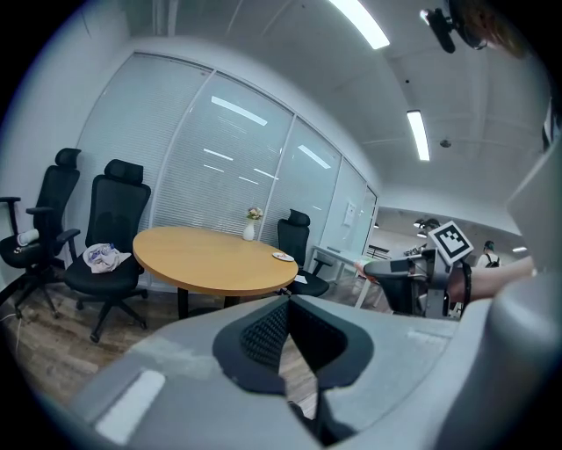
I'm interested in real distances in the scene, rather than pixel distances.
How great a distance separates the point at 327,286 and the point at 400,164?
3.781 metres

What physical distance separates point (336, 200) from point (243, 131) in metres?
1.696

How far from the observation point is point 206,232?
3.338ft

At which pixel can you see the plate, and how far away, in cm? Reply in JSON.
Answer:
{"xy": [283, 256], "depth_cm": 92.4}

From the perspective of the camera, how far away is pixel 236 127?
3.670 ft

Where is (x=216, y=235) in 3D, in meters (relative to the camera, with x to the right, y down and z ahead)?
(-0.548, 0.074, 1.027)

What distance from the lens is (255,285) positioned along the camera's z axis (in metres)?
0.456

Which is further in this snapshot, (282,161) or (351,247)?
(351,247)

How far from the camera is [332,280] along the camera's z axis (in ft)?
8.285

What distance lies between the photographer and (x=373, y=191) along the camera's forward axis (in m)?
2.855

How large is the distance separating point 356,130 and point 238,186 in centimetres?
263.5

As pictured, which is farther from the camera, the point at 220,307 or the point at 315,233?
the point at 315,233

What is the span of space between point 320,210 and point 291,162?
81.4 centimetres

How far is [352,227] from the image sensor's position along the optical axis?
2.561m

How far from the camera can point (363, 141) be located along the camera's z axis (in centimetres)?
228.5

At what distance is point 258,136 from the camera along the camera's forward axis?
1257mm

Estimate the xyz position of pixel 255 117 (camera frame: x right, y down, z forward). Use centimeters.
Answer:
(-29.2, -118.5, 119.0)

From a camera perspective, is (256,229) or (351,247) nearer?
(256,229)
